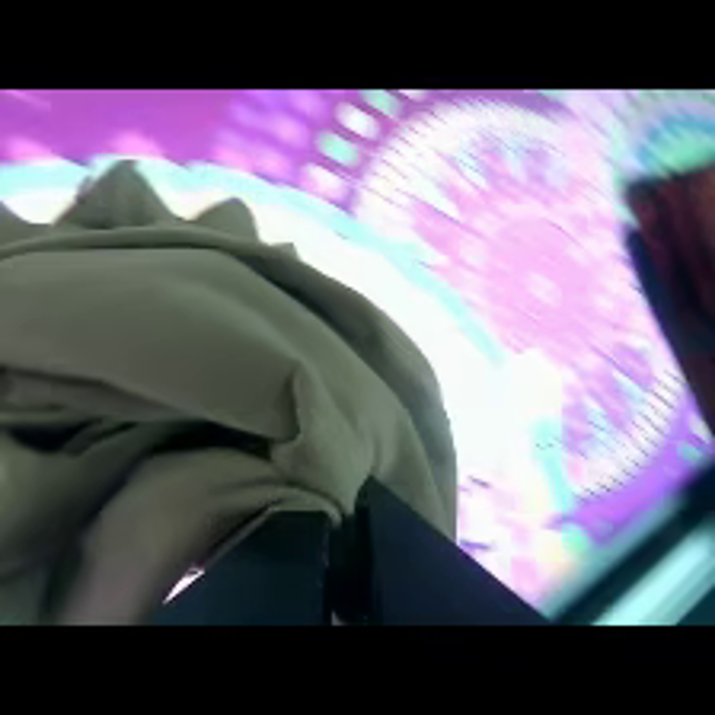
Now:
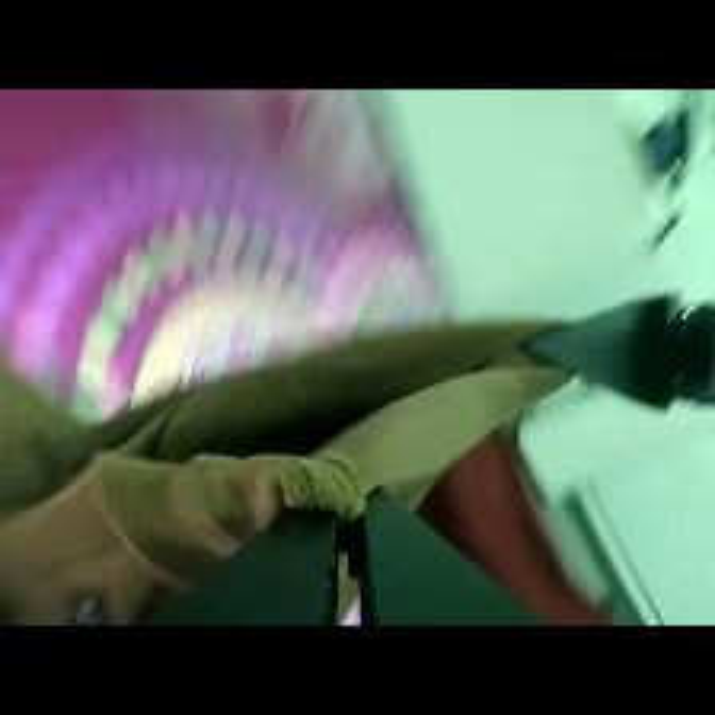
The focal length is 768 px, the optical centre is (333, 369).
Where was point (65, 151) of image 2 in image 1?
out of view
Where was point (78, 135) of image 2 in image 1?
out of view
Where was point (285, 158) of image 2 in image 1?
out of view
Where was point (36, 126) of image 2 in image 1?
out of view
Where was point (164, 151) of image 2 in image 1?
out of view
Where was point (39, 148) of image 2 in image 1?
out of view
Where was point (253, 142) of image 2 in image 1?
out of view
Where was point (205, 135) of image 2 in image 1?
out of view
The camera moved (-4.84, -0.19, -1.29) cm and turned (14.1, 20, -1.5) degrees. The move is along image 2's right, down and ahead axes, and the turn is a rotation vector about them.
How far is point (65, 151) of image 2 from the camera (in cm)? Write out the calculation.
Same point in image 1: out of view, so can't triangulate
Estimated depth ≈ 54.9 cm
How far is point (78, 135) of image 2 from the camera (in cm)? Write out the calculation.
Same point in image 1: out of view, so can't triangulate
Estimated depth ≈ 56.7 cm
